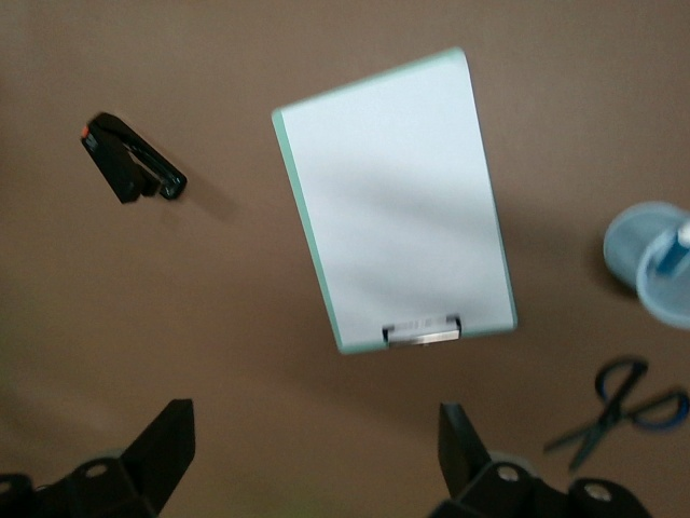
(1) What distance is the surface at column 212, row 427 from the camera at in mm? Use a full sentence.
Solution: The photo places the surface at column 212, row 427 at a depth of 634 mm.
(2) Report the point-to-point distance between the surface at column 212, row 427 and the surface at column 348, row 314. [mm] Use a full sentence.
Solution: A string stretched from the surface at column 212, row 427 to the surface at column 348, row 314 would measure 299 mm.
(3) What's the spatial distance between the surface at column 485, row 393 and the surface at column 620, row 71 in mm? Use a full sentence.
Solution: The segment joining the surface at column 485, row 393 and the surface at column 620, row 71 has a length of 373 mm.
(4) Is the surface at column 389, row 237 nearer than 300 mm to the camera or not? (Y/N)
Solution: N
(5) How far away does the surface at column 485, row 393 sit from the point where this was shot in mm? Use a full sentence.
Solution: Measured from the camera, the surface at column 485, row 393 is 510 mm away.
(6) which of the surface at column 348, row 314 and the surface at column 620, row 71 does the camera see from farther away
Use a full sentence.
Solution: Comparing the surface at column 620, row 71 and the surface at column 348, row 314, the more distant object is the surface at column 348, row 314.
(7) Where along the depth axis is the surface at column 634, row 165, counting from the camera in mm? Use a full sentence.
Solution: The distance between the lens and the surface at column 634, row 165 is 411 mm.
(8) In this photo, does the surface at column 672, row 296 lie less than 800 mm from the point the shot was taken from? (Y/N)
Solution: Y
